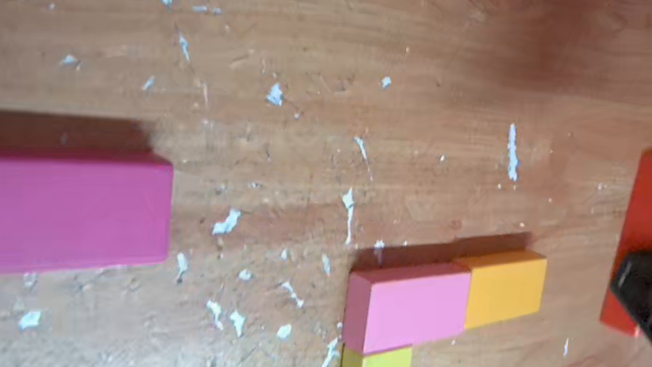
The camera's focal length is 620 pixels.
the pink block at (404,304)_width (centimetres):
3.2
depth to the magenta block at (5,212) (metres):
0.154
